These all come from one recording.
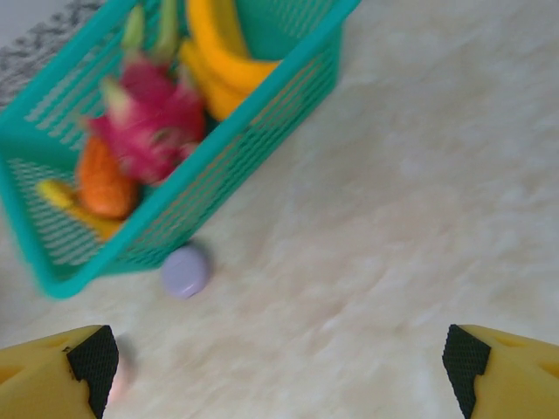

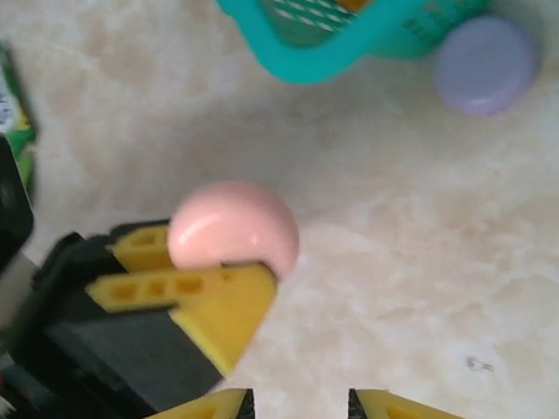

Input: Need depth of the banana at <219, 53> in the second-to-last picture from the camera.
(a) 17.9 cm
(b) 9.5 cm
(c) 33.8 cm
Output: (c) 33.8 cm
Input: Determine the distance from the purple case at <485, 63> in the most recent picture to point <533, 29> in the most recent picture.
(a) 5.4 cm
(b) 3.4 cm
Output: (b) 3.4 cm
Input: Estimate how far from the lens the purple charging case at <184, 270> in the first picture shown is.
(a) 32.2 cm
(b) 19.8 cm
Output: (a) 32.2 cm
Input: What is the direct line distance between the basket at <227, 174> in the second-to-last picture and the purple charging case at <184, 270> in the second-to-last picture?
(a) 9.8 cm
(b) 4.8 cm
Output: (a) 9.8 cm
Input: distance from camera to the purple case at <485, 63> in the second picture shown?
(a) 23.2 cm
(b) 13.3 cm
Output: (a) 23.2 cm
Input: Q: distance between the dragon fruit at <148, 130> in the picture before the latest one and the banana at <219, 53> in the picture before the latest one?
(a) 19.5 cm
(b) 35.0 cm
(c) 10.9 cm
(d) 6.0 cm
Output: (c) 10.9 cm
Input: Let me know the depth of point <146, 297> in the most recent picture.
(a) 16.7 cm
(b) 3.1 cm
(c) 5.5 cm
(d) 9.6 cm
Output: (a) 16.7 cm
